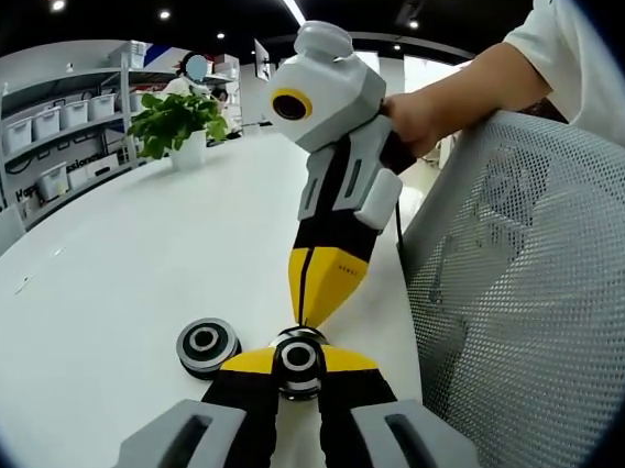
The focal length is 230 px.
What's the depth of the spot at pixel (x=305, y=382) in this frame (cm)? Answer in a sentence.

Along the camera's viewing axis, the spot at pixel (x=305, y=382) is 11.0 cm out.

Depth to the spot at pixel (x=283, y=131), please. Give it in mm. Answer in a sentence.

The z-distance from the camera to the spot at pixel (x=283, y=131) is 161 mm.

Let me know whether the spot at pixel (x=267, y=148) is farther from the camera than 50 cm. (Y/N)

Y

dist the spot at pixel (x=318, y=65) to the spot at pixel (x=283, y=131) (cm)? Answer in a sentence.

The spot at pixel (x=283, y=131) lies at a distance from the spot at pixel (x=318, y=65) of about 5.9 cm.

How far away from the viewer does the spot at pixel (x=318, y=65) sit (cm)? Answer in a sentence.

The estimated depth of the spot at pixel (x=318, y=65) from the camera is 11.3 cm.

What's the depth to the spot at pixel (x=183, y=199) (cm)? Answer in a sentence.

The spot at pixel (x=183, y=199) sits 42.6 cm from the camera.

